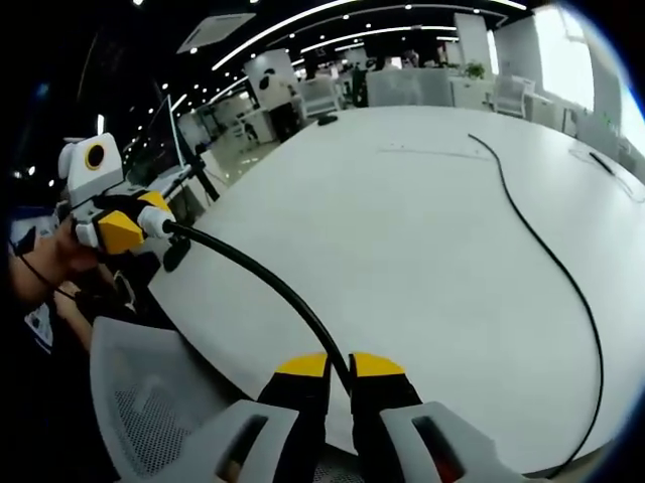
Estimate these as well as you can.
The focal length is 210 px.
(1) Say which is more distant from the camera: the spot at pixel (x=216, y=383) or the spot at pixel (x=182, y=123).
A) the spot at pixel (x=182, y=123)
B) the spot at pixel (x=216, y=383)
Solution: A
(2) What's the z-distance of the spot at pixel (x=220, y=141) from the camera?
A) 1727.9 cm
B) 214.9 cm
C) 430.5 cm
D) 862.5 cm
Solution: C
(3) Quick one: depth of the spot at pixel (x=216, y=115)?
A) 414.6 cm
B) 773.4 cm
Solution: A
